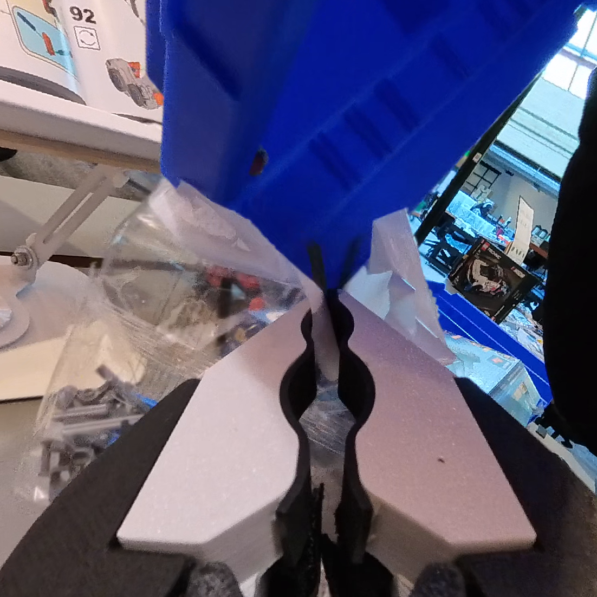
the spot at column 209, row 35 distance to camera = 9 cm.
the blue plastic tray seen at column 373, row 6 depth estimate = 20 cm.
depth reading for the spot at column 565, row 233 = 33 cm.
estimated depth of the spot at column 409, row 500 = 7 cm.
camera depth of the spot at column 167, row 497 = 7 cm.
